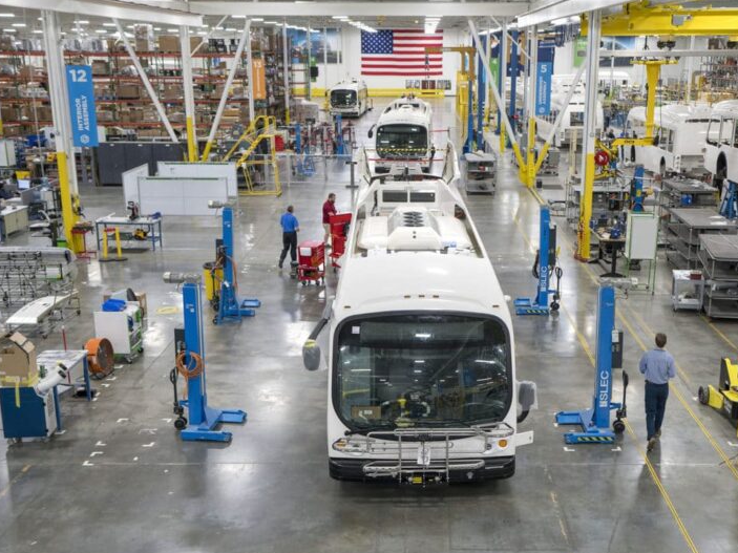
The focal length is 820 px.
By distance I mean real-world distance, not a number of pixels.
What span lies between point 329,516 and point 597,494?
3.13 metres

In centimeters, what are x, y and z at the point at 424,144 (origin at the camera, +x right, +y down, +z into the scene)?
(193, -455, 2846)

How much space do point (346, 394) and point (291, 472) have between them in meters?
1.77

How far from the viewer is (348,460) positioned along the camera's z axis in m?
8.96

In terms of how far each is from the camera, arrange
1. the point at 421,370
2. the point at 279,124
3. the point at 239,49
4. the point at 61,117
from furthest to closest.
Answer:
the point at 279,124
the point at 239,49
the point at 61,117
the point at 421,370

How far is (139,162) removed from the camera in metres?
31.2

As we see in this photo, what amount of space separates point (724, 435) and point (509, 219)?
587 inches

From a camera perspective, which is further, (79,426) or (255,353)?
(255,353)

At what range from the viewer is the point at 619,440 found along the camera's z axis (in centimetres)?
1074

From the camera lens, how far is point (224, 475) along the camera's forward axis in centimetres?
1010

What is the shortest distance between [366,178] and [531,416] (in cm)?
1055

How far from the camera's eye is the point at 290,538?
8.67m

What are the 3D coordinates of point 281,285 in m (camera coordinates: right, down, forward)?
(-1.91, 0.22, 18.39)

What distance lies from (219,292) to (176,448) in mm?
5611

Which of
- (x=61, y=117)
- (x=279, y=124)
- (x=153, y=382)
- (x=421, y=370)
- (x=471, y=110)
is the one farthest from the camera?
(x=279, y=124)

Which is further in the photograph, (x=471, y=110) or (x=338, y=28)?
(x=338, y=28)

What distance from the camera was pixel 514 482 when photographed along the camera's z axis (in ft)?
32.0

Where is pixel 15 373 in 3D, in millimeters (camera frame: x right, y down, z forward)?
(-4592, 1265, 11028)

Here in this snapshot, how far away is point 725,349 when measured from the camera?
45.8 feet

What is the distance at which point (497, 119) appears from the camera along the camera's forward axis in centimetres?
4758

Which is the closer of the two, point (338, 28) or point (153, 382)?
point (153, 382)

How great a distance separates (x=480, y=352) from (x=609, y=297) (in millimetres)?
2340

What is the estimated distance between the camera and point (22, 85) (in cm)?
4312
